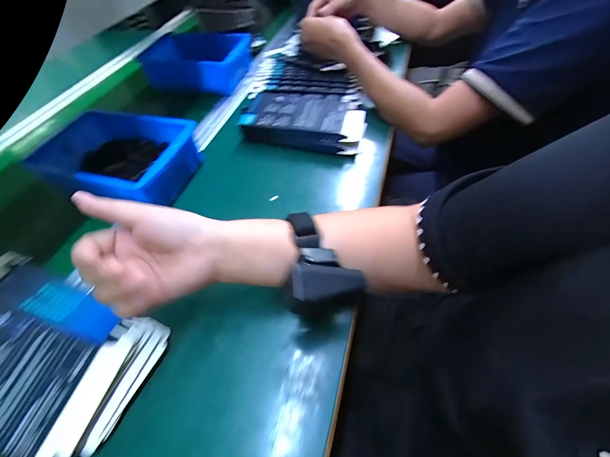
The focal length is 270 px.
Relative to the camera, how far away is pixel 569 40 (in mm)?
310

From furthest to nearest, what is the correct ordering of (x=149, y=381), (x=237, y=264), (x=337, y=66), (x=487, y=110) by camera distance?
(x=337, y=66)
(x=487, y=110)
(x=149, y=381)
(x=237, y=264)

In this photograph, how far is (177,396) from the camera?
25.0 cm

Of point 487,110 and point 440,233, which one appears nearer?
point 440,233

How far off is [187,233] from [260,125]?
26.6cm

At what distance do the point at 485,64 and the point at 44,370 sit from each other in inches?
24.22

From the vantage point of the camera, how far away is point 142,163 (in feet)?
1.228

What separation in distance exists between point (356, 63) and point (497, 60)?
0.688ft

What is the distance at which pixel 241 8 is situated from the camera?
22.19 inches

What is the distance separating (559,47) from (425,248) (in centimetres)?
31.3

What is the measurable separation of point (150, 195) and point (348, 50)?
16.12 inches

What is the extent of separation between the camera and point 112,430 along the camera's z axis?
23.1 centimetres

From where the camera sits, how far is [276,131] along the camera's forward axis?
424 mm

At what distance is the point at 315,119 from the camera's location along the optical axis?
16.66 inches

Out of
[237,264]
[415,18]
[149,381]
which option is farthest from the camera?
[415,18]

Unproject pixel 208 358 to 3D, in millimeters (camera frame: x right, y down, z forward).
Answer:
(-97, 131, 269)

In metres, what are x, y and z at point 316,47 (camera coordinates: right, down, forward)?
(0.022, -0.345, 0.507)

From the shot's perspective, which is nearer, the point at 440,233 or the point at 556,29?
the point at 440,233

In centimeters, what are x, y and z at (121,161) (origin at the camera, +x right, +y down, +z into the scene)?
(-26.1, -9.5, 37.9)

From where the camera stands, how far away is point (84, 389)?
234 millimetres

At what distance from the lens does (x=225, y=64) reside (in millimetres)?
497

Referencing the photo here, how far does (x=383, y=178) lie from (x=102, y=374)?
393 millimetres

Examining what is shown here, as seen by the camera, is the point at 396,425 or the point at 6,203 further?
the point at 6,203
